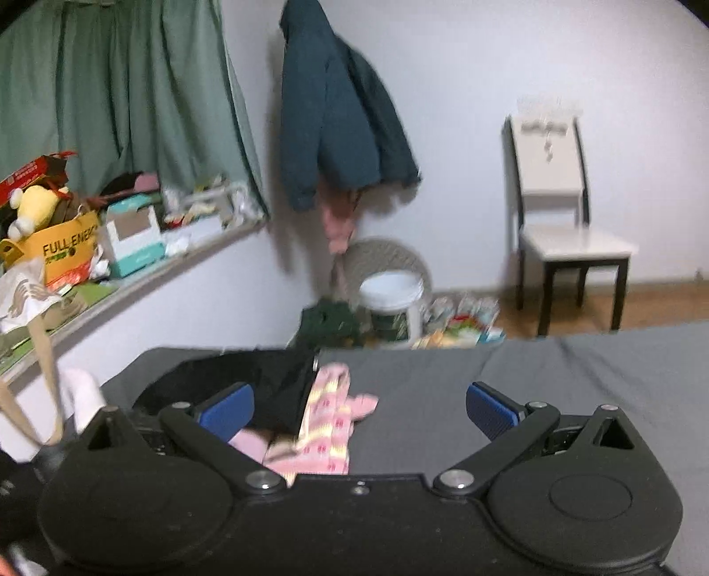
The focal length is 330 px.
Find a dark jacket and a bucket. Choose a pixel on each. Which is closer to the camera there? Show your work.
Dark jacket: pixel (336, 133), depth ≈ 88.8 cm
Bucket: pixel (390, 301), depth ≈ 110.2 cm
Compare the depths: 88.8 < 110.2
Answer: dark jacket
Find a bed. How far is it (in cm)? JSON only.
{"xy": [576, 376], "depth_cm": 31.6}
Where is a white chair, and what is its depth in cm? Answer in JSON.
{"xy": [550, 173], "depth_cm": 106.7}
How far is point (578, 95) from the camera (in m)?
0.939
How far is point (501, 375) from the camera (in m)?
0.351
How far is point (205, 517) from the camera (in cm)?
4.2
